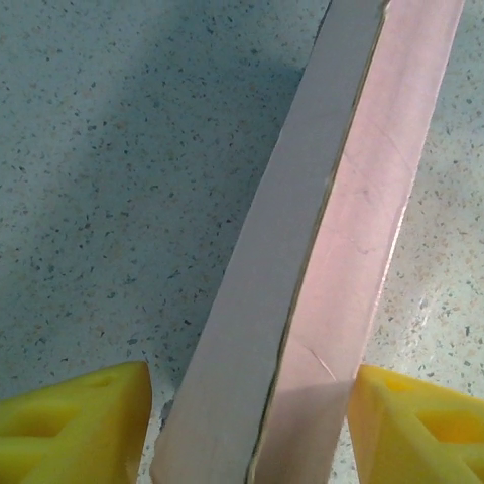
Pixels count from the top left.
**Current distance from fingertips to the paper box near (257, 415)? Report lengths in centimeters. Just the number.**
1.8

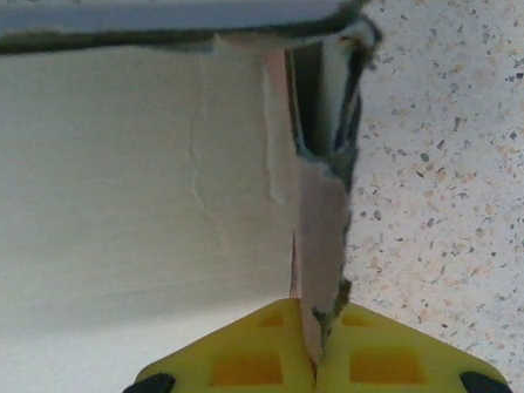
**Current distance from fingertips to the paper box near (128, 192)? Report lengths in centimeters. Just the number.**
6.9

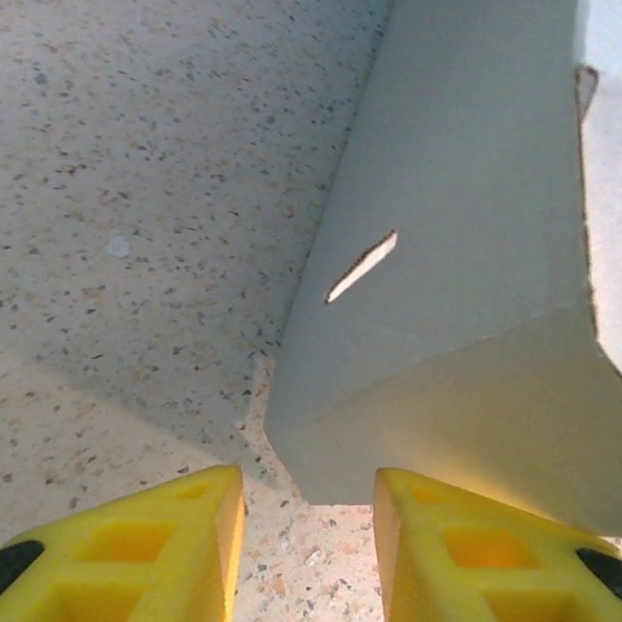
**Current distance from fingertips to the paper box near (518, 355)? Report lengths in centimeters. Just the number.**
5.0

